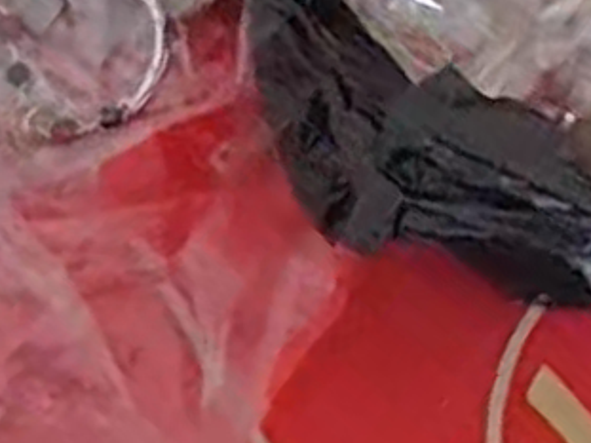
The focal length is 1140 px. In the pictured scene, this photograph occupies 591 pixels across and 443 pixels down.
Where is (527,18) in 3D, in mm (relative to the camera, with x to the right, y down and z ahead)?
(61, -54, 305)

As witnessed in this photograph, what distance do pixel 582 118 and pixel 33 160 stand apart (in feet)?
0.508

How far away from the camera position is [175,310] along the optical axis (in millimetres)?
316

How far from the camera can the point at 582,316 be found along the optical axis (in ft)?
1.097

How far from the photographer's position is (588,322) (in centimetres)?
33.4

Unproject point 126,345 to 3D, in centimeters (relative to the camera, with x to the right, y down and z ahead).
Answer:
(-4.5, 3.2, 30.7)

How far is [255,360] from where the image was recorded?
30.5 cm

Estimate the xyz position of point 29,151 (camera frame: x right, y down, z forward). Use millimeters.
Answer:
(-80, -21, 336)

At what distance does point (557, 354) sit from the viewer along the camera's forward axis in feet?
1.081

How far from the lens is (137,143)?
333 millimetres

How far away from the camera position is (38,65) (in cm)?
34.3

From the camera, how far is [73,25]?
0.344 meters

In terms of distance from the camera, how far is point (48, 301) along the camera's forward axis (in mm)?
280
